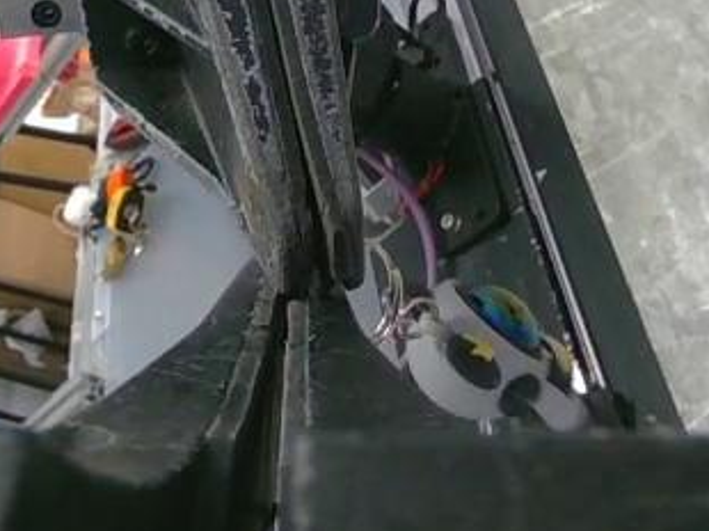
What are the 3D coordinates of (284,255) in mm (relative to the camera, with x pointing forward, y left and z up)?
(119, 9, 2)

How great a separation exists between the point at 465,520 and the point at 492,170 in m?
0.550

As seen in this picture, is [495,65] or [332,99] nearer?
[332,99]

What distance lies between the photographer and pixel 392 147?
593 mm

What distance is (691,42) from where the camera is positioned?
1.608 ft

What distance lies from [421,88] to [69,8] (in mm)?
428

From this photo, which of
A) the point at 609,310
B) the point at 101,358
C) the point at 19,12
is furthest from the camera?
the point at 101,358

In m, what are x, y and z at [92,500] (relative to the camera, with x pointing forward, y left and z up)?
(0.042, 0.012, -0.011)

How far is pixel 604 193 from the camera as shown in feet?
1.659

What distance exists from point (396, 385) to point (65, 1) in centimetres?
12.0

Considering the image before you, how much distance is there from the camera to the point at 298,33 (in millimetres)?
119

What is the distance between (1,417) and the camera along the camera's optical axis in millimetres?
2252

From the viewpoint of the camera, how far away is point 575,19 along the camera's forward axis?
22.18 inches

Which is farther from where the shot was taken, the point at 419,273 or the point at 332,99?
the point at 419,273

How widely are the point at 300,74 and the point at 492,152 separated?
0.475 metres

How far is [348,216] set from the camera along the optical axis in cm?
11.8

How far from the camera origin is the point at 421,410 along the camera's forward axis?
84 mm

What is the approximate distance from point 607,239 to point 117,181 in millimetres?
631

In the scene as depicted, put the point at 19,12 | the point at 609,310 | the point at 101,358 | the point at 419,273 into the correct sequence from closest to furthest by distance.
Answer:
the point at 19,12 < the point at 609,310 < the point at 419,273 < the point at 101,358

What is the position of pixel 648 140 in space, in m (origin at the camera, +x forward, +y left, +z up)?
(0.494, -0.161, 0.069)

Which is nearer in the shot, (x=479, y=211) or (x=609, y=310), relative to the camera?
(x=609, y=310)

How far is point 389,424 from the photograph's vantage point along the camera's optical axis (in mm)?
81

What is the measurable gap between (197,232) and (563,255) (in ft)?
1.403
